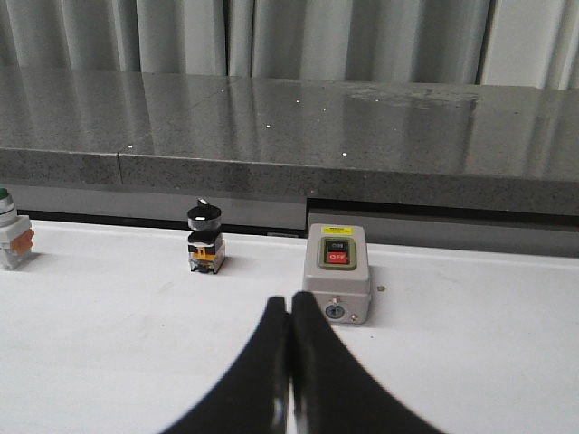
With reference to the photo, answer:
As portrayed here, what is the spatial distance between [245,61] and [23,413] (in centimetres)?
93.0

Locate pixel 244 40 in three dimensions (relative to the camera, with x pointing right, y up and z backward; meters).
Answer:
(-0.100, 0.397, -1.068)

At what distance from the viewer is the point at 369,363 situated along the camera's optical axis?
14.10 inches

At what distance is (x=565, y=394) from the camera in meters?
0.332

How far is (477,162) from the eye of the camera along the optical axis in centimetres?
52.0

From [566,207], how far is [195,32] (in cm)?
89.7

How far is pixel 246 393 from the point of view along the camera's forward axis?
7.0 centimetres

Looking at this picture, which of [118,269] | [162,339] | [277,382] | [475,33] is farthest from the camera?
[475,33]

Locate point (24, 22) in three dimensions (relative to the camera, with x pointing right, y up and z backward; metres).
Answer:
(-0.665, 0.469, -1.141)

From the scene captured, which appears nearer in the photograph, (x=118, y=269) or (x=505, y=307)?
(x=505, y=307)

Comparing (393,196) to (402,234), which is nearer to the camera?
(393,196)

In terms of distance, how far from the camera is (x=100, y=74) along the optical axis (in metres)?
1.052

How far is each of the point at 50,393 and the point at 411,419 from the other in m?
0.340

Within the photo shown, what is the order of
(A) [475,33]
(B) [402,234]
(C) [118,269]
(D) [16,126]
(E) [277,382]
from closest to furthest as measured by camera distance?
(E) [277,382] → (C) [118,269] → (B) [402,234] → (D) [16,126] → (A) [475,33]

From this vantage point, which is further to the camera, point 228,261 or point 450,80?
point 450,80

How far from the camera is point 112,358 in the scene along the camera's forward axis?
14.13 inches

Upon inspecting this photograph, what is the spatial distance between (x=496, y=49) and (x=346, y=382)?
111.9 centimetres

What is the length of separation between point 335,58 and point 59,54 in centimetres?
73.5

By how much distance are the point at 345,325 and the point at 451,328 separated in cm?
9.4

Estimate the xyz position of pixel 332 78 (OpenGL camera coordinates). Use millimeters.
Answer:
(114, 320, -1112)

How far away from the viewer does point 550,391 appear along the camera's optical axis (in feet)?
1.098

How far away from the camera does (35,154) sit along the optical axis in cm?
52.9

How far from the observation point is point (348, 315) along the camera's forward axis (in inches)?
15.38
